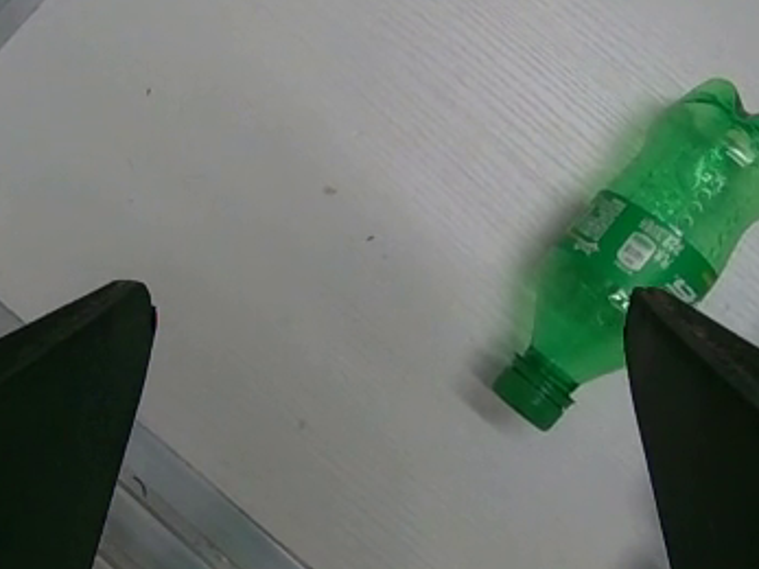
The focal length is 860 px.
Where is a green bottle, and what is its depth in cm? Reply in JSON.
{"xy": [716, 167], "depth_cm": 34.2}
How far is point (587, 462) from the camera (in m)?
0.386
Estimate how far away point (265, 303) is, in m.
0.383
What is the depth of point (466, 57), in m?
0.389
